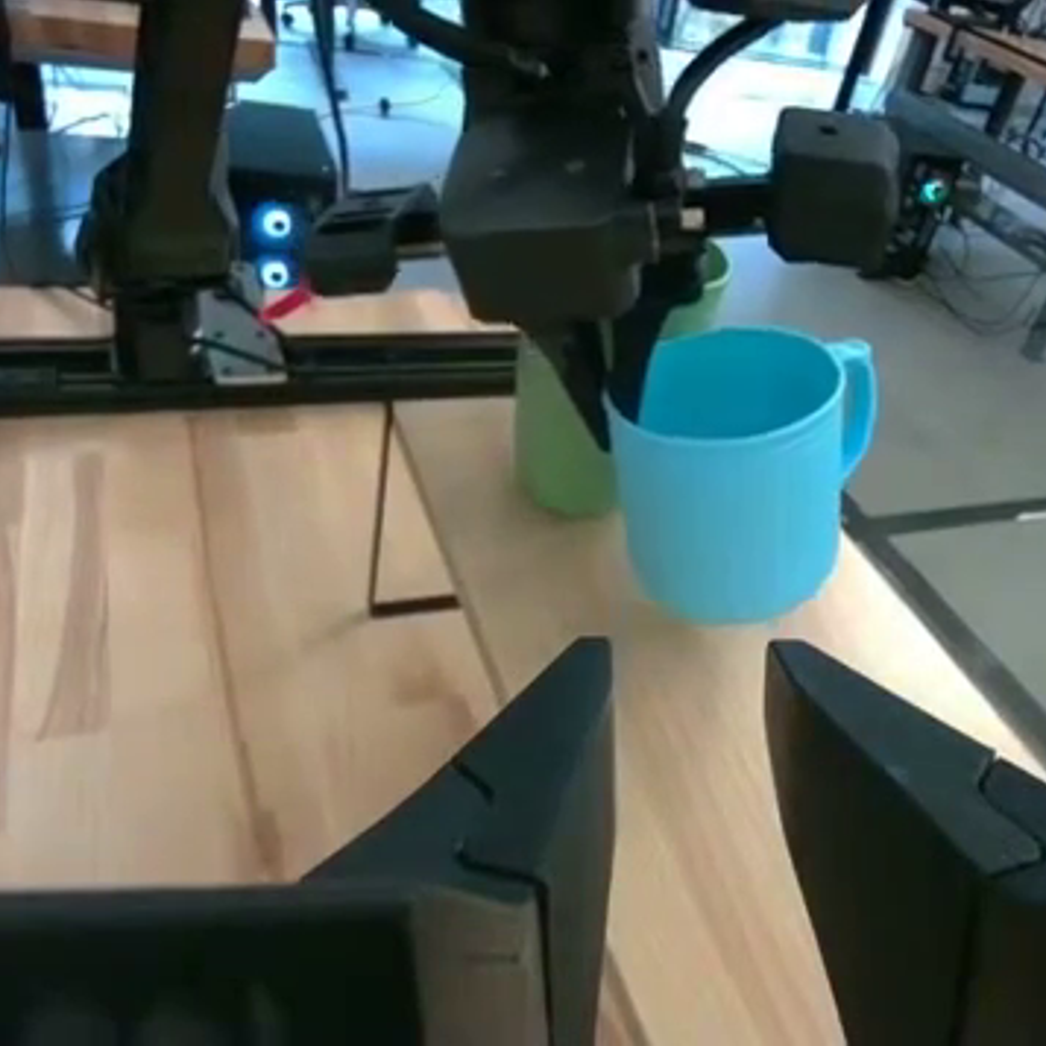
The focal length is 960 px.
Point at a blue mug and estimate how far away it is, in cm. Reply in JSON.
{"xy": [739, 446], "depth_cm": 31.3}
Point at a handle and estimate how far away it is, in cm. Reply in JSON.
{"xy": [857, 414], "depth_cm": 35.5}
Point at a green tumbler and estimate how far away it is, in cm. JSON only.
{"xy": [564, 470], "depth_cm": 42.3}
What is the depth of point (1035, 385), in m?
3.21
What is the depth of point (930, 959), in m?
0.07
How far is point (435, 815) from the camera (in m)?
0.07
